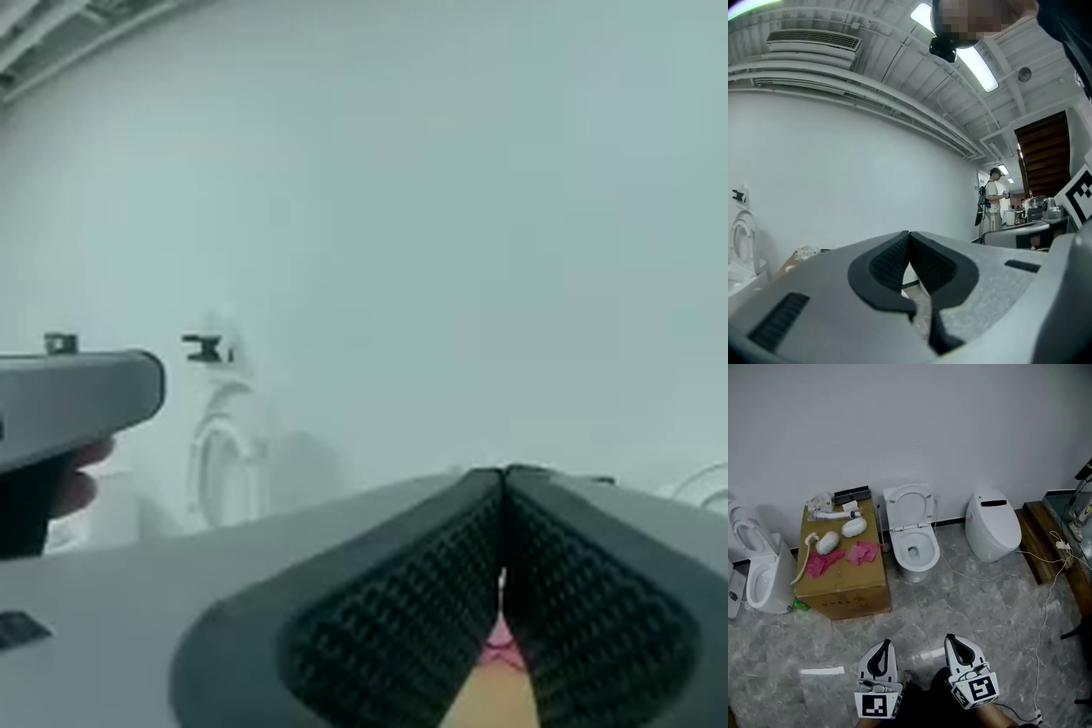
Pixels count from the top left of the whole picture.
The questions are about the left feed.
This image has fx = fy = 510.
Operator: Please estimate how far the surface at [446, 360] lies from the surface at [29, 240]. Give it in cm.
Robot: approximately 250.9 cm
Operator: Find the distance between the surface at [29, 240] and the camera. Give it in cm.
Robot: approximately 272.1 cm
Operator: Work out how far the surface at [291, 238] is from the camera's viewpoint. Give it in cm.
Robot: approximately 168.3 cm
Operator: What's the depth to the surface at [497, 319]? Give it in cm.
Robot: approximately 134.0 cm
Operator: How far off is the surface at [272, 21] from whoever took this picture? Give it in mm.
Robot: approximately 1680 mm
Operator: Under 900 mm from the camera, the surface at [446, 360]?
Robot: no
